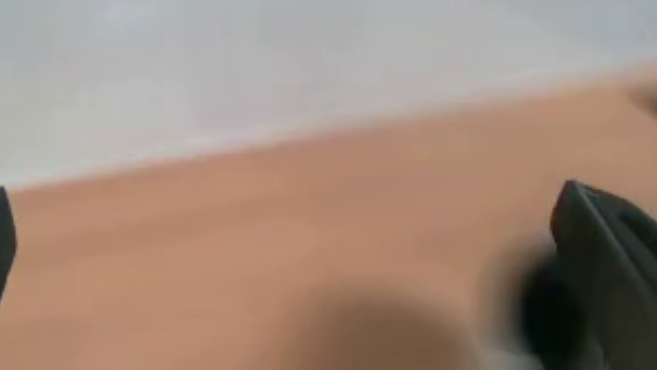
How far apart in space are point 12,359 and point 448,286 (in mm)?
408

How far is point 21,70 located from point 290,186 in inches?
12.38

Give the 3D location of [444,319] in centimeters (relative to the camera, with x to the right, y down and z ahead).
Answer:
(10.3, 12.3, 67.2)

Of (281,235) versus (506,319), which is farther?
(281,235)

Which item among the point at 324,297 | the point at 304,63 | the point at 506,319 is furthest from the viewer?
the point at 304,63

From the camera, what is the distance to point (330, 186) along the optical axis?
82.9cm

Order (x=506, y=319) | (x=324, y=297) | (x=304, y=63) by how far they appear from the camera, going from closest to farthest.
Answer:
(x=506, y=319) → (x=324, y=297) → (x=304, y=63)

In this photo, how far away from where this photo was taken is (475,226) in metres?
0.784

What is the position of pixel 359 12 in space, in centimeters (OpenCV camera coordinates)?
(3.1, -18.7, 82.0)

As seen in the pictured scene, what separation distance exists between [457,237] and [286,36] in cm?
28.3

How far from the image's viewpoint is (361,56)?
2.806ft

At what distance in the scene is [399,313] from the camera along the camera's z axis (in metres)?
0.675

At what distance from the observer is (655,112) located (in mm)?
975

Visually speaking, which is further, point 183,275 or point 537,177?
point 537,177

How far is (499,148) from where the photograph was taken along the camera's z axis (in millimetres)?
902

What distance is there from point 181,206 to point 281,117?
0.170 metres

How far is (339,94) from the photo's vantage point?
2.878 ft

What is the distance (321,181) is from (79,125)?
27.8cm

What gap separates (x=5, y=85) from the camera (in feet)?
2.372

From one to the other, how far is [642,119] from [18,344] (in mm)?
784

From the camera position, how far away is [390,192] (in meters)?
0.821

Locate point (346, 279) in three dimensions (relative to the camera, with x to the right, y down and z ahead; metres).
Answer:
(0.015, 0.092, 0.709)
